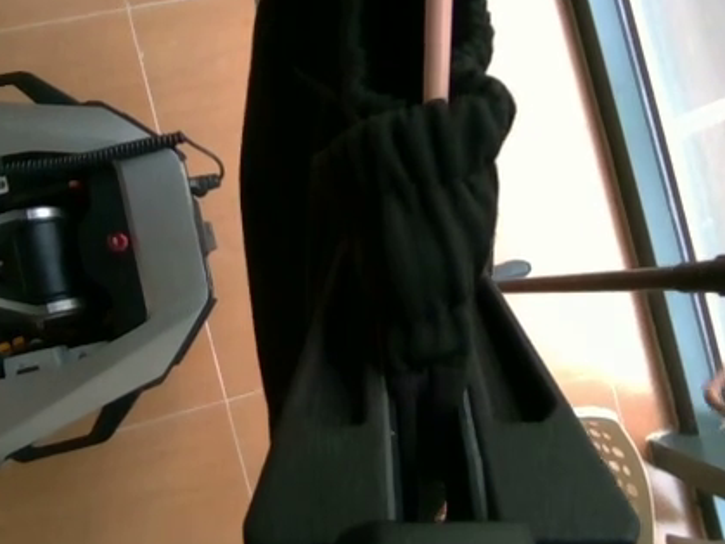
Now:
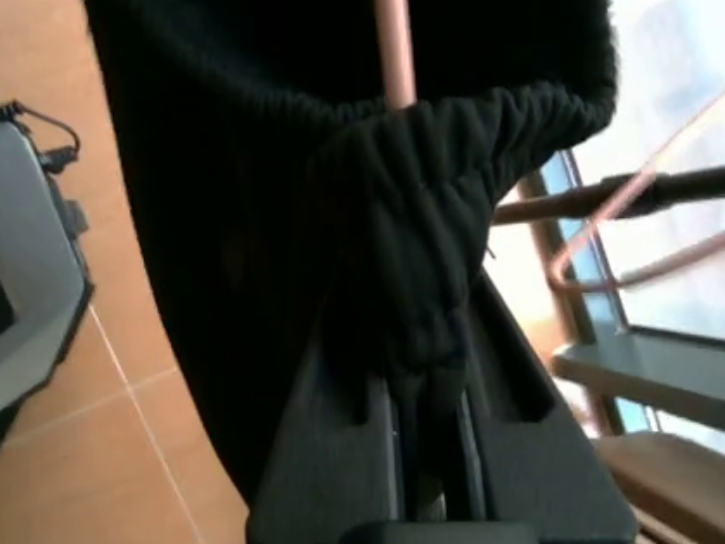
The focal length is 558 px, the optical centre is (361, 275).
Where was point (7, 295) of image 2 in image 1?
[144, 297]
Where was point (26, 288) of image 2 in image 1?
[160, 293]
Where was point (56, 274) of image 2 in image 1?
[186, 284]
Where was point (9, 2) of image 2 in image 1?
[183, 49]
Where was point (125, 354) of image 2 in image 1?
[228, 367]
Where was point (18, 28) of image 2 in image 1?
[186, 71]
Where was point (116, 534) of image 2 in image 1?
[193, 536]
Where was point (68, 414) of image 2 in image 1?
[170, 415]
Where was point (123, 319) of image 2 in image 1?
[231, 335]
